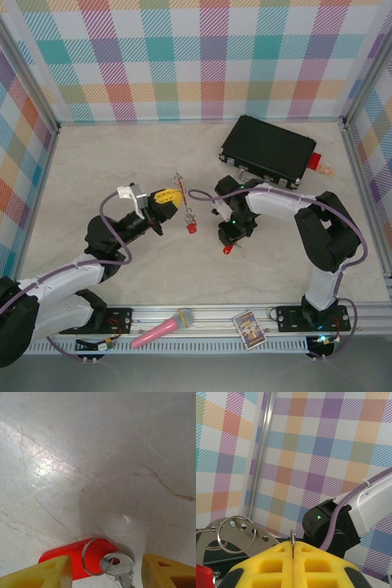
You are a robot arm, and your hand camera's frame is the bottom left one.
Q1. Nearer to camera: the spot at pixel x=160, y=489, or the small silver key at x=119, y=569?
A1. the spot at pixel x=160, y=489

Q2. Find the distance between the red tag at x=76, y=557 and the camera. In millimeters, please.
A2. ~103 millimeters

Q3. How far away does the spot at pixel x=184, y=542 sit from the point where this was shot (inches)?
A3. ~3.5 inches

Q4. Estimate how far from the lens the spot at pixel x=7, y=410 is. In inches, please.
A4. ~3.2 inches

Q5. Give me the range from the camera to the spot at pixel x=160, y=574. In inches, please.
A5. ~2.8 inches

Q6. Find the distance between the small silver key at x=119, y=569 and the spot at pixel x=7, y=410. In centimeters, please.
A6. ~8.9 centimeters

